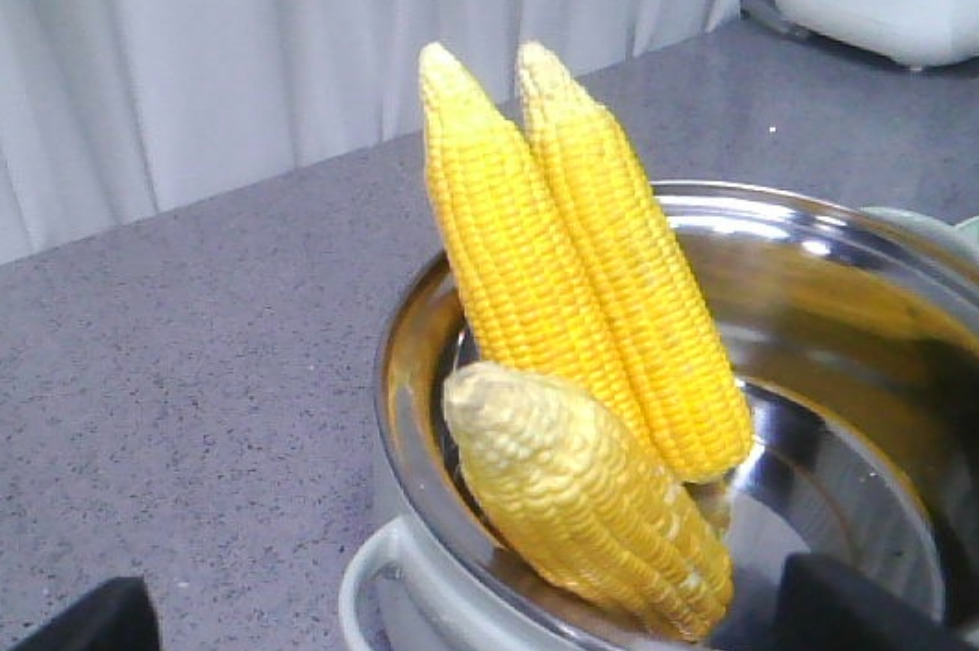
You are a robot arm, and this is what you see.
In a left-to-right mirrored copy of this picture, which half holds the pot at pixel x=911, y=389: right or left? left
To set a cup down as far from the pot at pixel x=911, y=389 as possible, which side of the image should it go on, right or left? left
